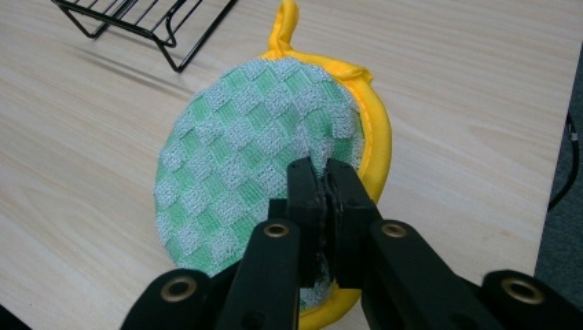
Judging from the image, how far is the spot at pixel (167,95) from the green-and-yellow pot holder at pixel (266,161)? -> 18.5 cm
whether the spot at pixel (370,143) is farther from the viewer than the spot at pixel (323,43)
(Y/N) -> N
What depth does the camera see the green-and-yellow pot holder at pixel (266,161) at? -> 10.8 cm
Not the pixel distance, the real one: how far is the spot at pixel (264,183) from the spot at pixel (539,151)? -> 20.7 cm
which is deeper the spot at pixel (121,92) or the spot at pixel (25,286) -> the spot at pixel (121,92)
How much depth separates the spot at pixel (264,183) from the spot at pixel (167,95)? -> 14.8 cm
